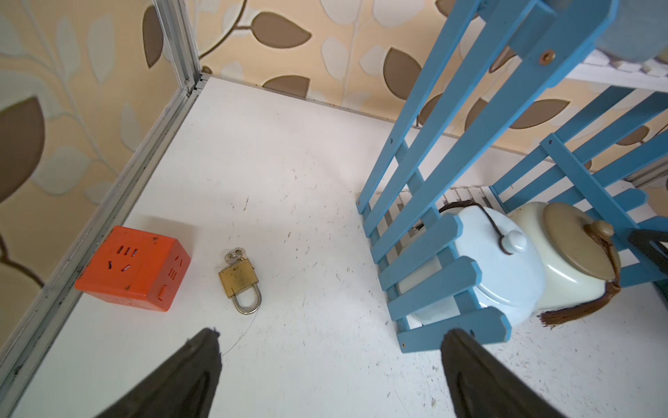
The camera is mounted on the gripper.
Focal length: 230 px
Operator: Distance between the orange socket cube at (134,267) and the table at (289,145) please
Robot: Around 27.7 cm, point to point.
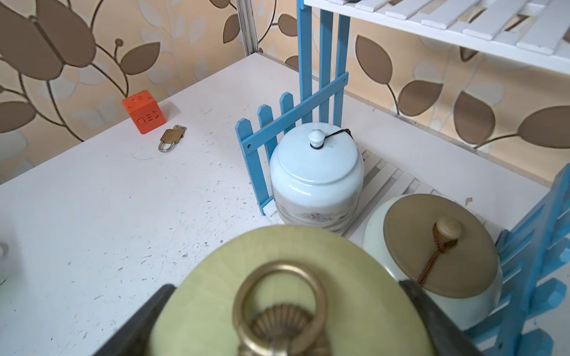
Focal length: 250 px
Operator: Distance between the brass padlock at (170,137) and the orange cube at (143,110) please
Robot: Around 7.9 cm, point to point.
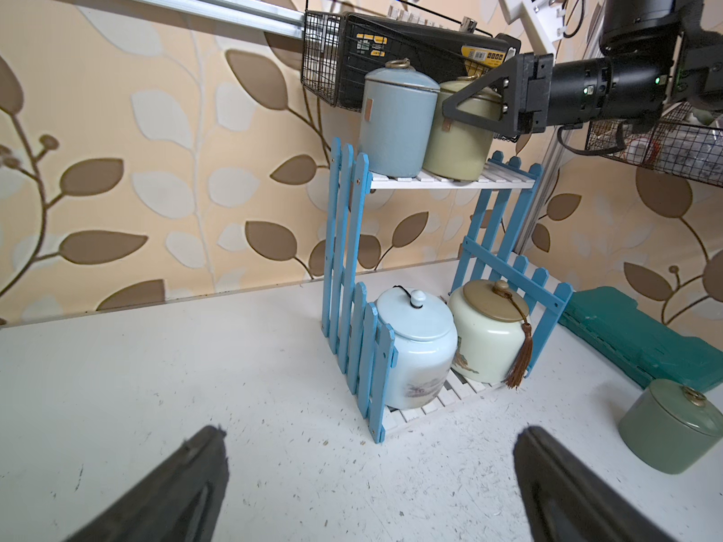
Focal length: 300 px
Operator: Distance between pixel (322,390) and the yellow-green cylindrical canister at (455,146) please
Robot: Around 34.3 cm, point to point.
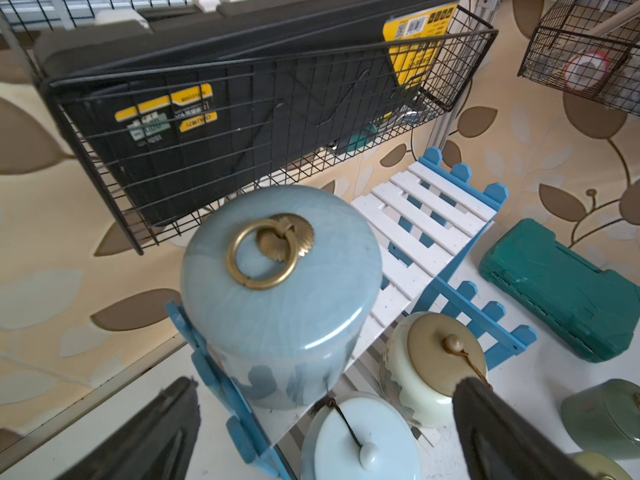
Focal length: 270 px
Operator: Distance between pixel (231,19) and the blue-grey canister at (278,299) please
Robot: Around 11.1 cm, point to point.
